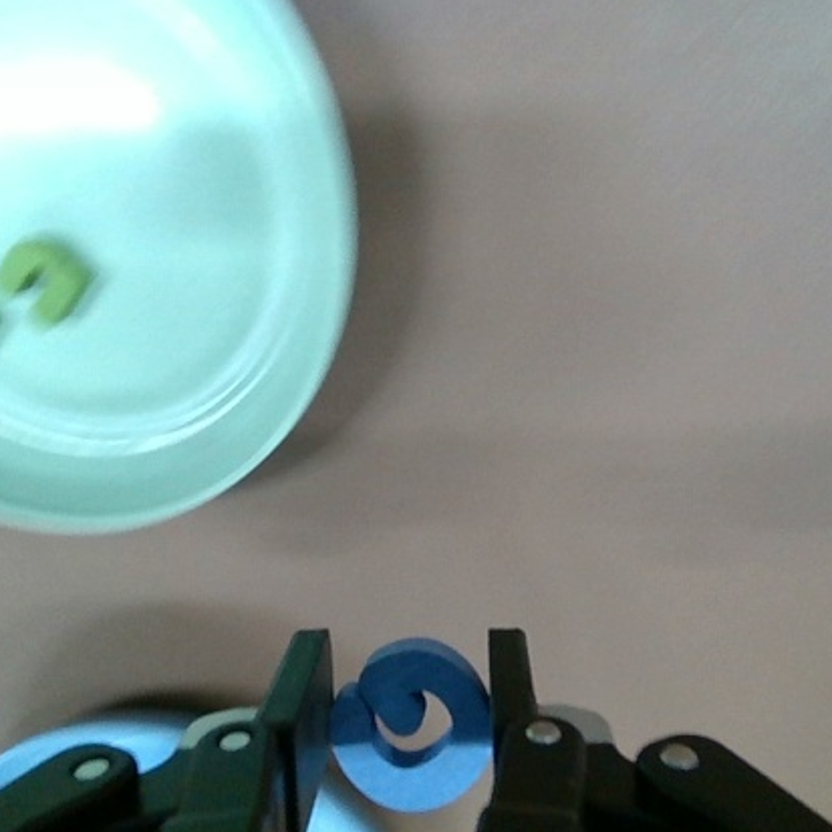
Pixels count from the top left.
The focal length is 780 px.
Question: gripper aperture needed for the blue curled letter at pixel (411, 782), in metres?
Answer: 0.033

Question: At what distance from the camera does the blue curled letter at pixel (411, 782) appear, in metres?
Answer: 0.150

